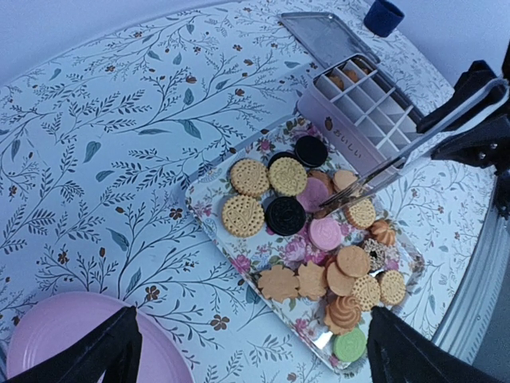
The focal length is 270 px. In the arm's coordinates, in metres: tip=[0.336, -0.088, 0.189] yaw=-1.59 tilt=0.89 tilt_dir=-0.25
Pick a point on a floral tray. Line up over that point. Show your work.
Floral tray: pixel (252, 254)
Going straight down, the gripper lands at: (206, 308)
Error right in the image ≈ 0.049 m
Error up in the image ≈ 0.059 m
Image right, in the arm's axes = (cos(yaw), sin(yaw)) = (cos(-1.59), sin(-1.59)) = (-0.019, -1.000)
Image up, in the arm's axes = (-sin(yaw), cos(yaw)) = (1.000, -0.019)
Move = error right × image right + error up × image up = 0.049 × (-0.019, -1.000) + 0.059 × (1.000, -0.019) = (0.058, -0.050) m
Goal = tip + move = (0.336, -0.088) + (0.058, -0.050) = (0.394, -0.138) m
Distance to move = √(0.058² + (-0.050)²) = 0.077 m
Lined up to begin with (within 0.02 m)? 0.077 ≥ 0.02, so no
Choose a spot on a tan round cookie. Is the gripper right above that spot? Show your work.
Tan round cookie: pixel (241, 213)
Going straight down, the gripper lands at: (206, 308)
Error right in the image ≈ 0.034 m
Error up in the image ≈ 0.103 m
Image right, in the arm's axes = (cos(yaw), sin(yaw)) = (cos(-1.59), sin(-1.59)) = (-0.019, -1.000)
Image up, in the arm's axes = (-sin(yaw), cos(yaw)) = (1.000, -0.019)
Move = error right × image right + error up × image up = 0.034 × (-0.019, -1.000) + 0.103 × (1.000, -0.019) = (0.102, -0.036) m
Goal = tip + move = (0.336, -0.088) + (0.102, -0.036) = (0.438, -0.124) m
Distance to move = √(0.102² + (-0.036)²) = 0.108 m
Lined up (within 0.02 m)? 0.108 ≥ 0.02, so no
